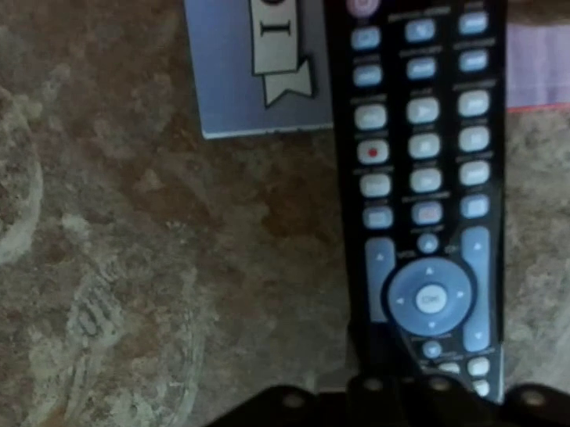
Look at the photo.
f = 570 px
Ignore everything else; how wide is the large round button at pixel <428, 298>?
about 2.3 cm
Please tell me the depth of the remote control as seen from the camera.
about 14.1 cm
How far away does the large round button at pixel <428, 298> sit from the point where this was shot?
about 15.8 cm
